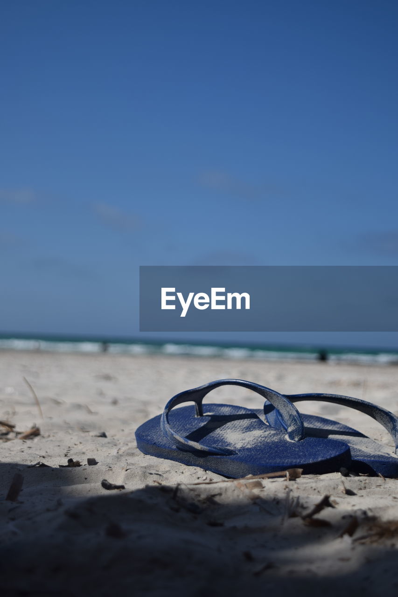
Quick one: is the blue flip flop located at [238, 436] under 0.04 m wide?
no
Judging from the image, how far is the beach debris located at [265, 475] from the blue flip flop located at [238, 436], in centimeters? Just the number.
7.6
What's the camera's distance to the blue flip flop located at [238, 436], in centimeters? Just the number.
66.1
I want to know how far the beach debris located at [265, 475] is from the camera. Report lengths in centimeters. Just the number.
59.0
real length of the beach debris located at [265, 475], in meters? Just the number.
0.099
